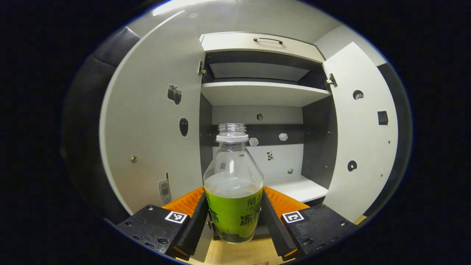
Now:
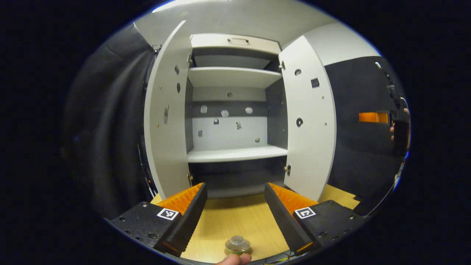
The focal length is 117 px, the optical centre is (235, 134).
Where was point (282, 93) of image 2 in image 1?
[331, 119]
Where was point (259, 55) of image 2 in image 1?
[297, 62]
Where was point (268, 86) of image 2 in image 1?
[307, 104]
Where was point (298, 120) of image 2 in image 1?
[352, 163]
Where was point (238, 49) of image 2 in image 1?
[269, 53]
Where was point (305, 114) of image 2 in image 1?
[363, 158]
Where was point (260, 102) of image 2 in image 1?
[296, 125]
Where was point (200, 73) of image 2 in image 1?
[219, 89]
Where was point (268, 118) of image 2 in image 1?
[304, 145]
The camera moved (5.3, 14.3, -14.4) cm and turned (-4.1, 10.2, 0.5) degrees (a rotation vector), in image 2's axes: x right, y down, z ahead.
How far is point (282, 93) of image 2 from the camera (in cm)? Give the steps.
In image 1: (331, 119)
Lens distortion: too large to triangulate
Depth by eye ≈ 53.8 cm
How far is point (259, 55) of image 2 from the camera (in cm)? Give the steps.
In image 1: (297, 62)
Lens distortion: too large to triangulate
Depth by eye ≈ 51.0 cm
